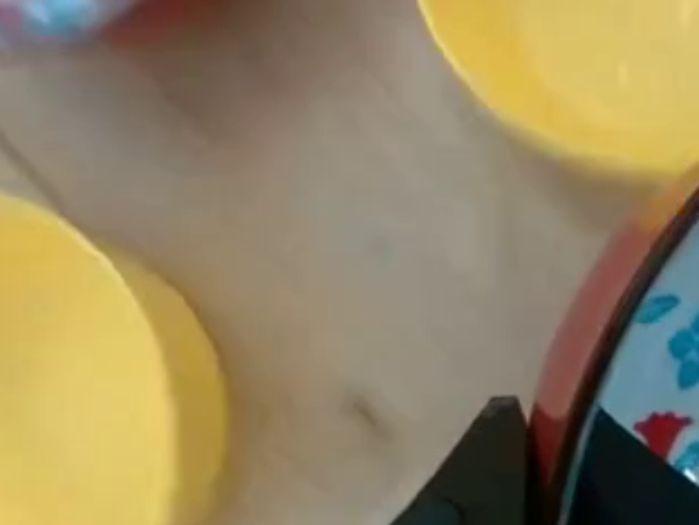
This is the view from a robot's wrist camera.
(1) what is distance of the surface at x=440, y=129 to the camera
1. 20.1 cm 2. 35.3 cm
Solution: 1
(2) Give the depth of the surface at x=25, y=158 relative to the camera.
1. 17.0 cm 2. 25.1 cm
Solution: 2
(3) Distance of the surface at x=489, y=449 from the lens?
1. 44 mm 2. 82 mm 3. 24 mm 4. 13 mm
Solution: 2
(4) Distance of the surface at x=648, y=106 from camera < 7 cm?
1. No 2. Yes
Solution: 1
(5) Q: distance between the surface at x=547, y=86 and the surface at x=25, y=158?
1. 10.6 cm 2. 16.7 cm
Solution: 2
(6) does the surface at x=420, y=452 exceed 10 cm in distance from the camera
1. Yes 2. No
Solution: 1
